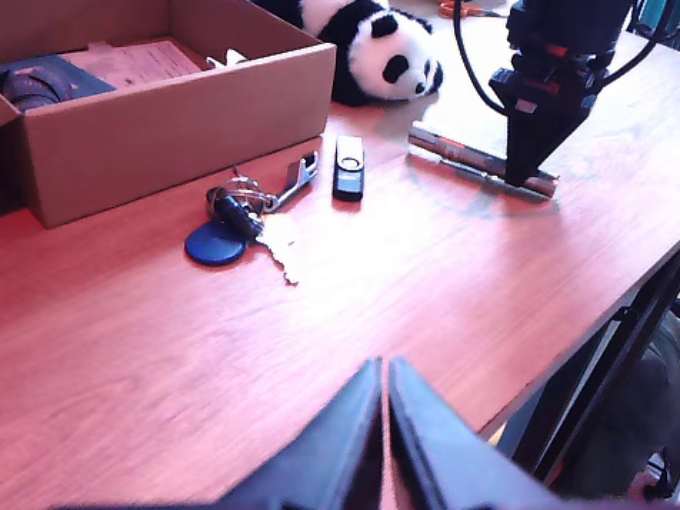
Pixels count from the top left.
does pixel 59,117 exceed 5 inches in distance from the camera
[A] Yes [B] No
A
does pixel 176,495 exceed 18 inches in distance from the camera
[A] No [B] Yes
A
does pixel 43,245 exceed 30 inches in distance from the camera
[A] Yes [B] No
B
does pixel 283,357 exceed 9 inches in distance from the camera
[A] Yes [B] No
A
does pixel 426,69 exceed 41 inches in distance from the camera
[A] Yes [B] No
B
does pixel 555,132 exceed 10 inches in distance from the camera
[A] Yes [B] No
A
